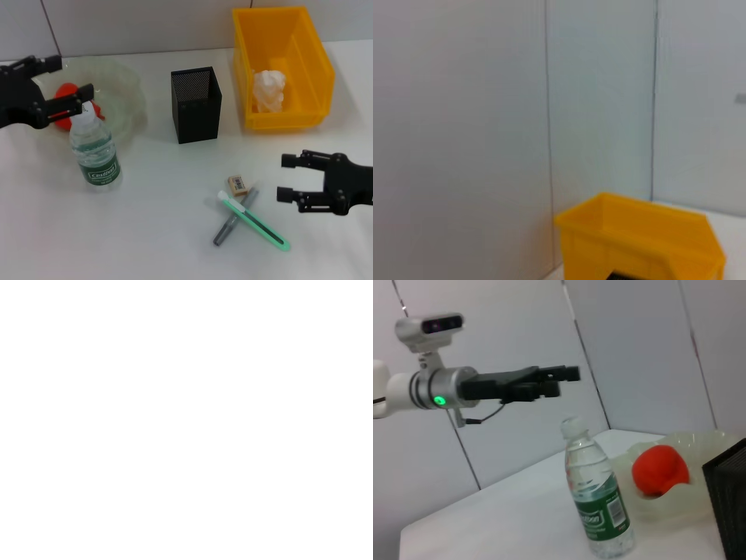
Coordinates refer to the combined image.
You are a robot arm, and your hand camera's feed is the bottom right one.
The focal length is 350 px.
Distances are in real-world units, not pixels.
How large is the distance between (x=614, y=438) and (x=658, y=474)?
401 mm

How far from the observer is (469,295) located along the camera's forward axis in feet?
2.724

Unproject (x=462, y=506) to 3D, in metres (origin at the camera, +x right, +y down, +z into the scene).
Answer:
(-0.232, 0.195, 0.811)

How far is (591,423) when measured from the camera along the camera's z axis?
99.6cm

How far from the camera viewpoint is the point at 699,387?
648 mm

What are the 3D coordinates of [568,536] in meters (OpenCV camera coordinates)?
(0.008, 0.169, 0.519)

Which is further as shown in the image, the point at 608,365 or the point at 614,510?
the point at 608,365

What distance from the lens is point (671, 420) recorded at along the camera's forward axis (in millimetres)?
757

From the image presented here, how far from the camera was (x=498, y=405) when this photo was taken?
88.0 cm

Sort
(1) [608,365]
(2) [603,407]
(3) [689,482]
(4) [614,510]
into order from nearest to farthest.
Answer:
(4) [614,510] → (3) [689,482] → (1) [608,365] → (2) [603,407]

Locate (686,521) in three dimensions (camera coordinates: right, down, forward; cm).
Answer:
(15.7, 12.8, 45.4)

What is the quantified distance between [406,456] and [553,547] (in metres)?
0.468

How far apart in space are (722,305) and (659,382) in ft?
0.744

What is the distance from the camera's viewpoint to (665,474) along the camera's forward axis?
51.8 centimetres

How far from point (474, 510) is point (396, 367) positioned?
14.00 inches

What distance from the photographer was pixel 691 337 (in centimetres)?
61.9

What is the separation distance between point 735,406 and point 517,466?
1.752 ft

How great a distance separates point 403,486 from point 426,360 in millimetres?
445

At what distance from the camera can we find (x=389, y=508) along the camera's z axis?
0.798m

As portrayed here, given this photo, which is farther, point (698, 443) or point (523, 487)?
point (523, 487)

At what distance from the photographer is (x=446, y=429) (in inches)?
32.89

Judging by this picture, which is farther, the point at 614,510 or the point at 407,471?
the point at 407,471

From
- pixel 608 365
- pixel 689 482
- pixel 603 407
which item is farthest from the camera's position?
pixel 603 407
